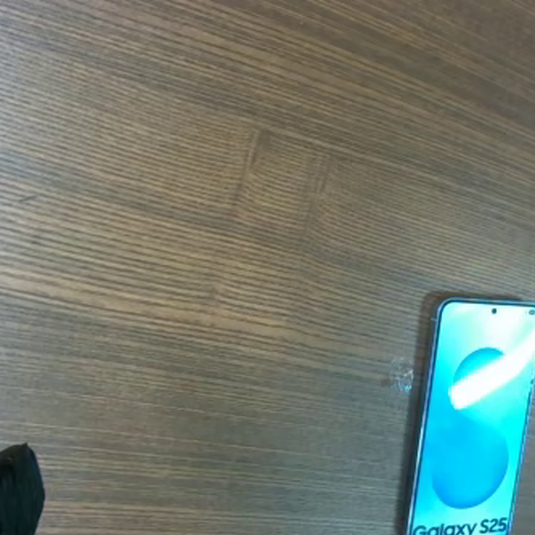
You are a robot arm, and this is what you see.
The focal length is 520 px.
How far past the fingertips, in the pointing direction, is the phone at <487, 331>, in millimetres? 175 mm
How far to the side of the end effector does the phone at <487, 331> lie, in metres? right: 0.102 m
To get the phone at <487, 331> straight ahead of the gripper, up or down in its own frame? down
